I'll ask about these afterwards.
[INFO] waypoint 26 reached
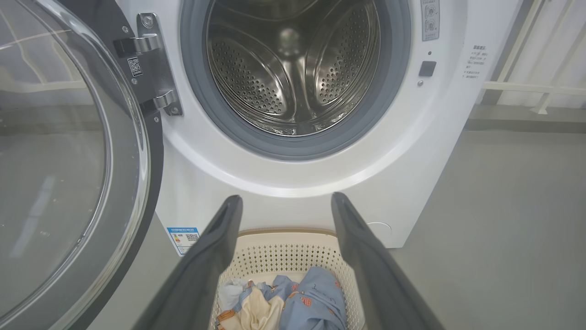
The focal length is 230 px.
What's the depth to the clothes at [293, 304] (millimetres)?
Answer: 401 millimeters
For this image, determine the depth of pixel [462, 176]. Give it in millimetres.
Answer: 843 millimeters
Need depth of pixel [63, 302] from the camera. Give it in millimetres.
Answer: 174 millimeters
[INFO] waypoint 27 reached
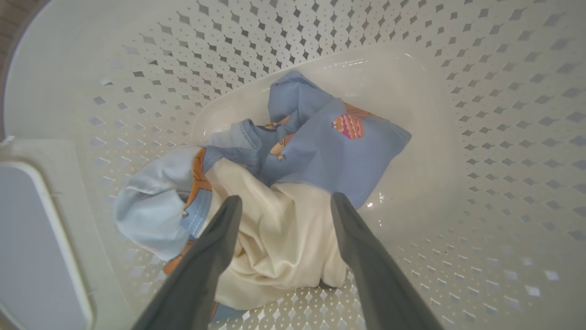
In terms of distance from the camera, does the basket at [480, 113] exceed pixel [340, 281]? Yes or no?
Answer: no
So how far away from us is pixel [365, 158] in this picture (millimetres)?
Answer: 161 millimeters
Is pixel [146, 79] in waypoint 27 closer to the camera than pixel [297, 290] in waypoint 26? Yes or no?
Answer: yes
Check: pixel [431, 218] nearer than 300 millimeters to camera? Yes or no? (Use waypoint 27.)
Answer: yes
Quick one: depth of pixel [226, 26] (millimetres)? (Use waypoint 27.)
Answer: 141 millimeters
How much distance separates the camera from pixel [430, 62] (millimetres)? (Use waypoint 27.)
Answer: 182 millimeters
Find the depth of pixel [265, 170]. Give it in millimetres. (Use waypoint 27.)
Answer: 185 millimeters
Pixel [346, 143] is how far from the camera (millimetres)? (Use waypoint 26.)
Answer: 428 millimeters
